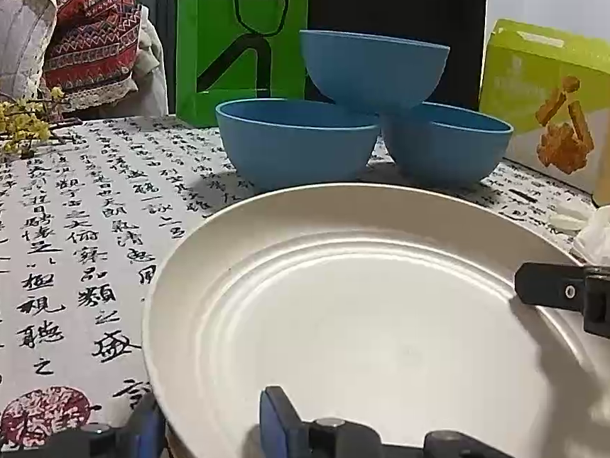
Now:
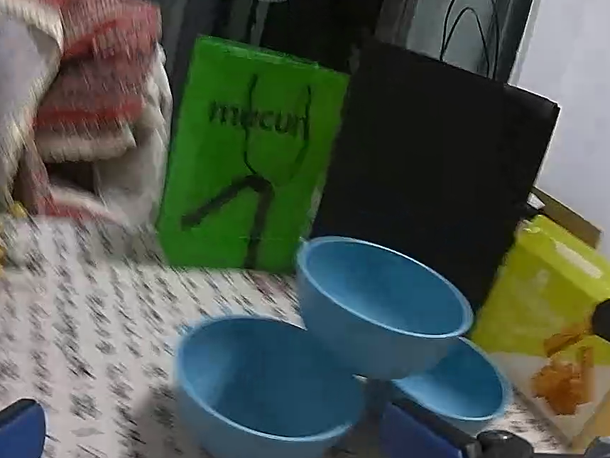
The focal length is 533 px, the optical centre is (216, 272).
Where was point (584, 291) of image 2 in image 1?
[555, 58]
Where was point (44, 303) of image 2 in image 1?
[90, 153]
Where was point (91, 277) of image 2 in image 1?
[127, 138]
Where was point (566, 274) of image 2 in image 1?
[535, 52]
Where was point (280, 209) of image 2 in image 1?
[279, 62]
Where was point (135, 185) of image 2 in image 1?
hidden
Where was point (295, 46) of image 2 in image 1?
hidden
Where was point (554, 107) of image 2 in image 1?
out of view
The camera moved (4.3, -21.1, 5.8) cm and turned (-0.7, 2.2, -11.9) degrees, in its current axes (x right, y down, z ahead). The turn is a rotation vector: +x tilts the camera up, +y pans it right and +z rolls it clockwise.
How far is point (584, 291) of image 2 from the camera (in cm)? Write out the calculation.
In image 1: (555, 58)
Lens distortion: too large to triangulate
Depth: about 50.6 cm
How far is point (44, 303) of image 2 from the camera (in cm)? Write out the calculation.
In image 1: (90, 153)
Lens distortion: too large to triangulate
Depth: about 54.5 cm
